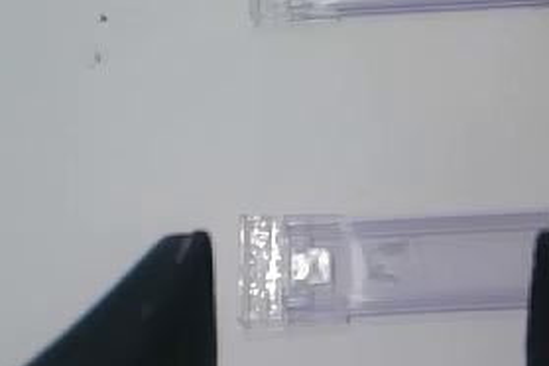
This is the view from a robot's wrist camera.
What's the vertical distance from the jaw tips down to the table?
The drop is 19.6 cm.
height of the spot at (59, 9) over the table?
It's 0.0 cm up.
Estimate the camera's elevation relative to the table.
It's 31.0 cm up.
